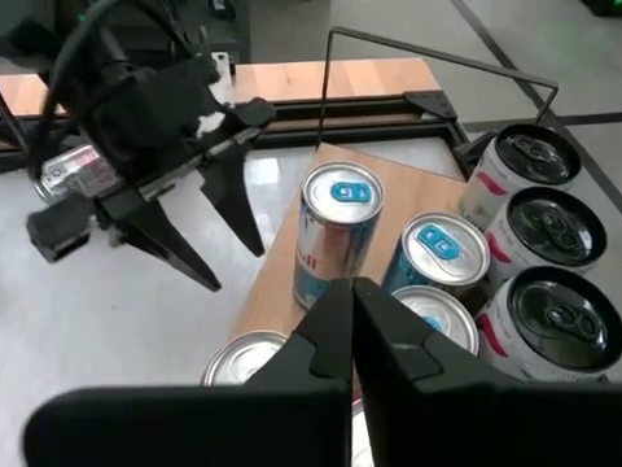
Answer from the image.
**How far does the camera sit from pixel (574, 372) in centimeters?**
18.3

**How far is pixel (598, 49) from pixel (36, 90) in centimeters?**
279.0

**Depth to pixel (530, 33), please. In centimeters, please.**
239.7

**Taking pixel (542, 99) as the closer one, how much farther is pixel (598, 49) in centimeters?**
33.6

